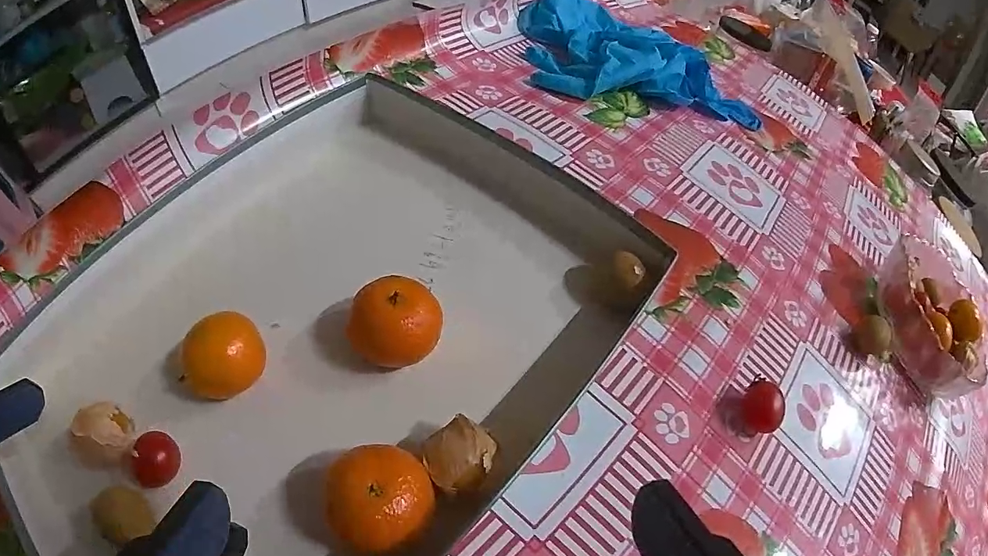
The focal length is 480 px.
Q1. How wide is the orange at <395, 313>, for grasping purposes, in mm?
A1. 36 mm

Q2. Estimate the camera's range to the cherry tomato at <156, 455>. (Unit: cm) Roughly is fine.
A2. 17 cm

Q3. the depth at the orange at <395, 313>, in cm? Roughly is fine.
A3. 18 cm

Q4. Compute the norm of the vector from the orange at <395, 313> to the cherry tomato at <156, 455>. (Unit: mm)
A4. 111 mm

